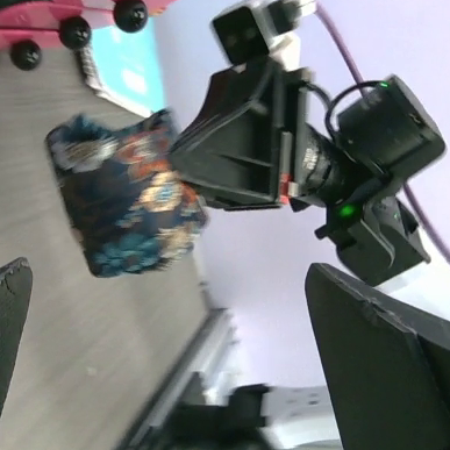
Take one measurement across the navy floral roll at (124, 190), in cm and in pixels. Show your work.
Physical size ≈ 5.5 cm
Opposite edges: (67, 211), (173, 173)
Size in the image = √((173 − 67)² + (211 − 173)²) = 113 px
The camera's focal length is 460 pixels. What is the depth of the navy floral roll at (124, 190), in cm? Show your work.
Distance from the camera = focal length × physical size / size in the image = 460 × 5.5 / 113 = 22.4 cm
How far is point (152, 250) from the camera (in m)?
0.22
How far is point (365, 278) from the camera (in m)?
0.39
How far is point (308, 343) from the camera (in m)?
0.91
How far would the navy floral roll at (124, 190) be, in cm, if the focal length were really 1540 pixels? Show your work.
Distance from the camera = focal length × physical size / size in the image = 1540 × 5.5 / 113 = 75.0 cm
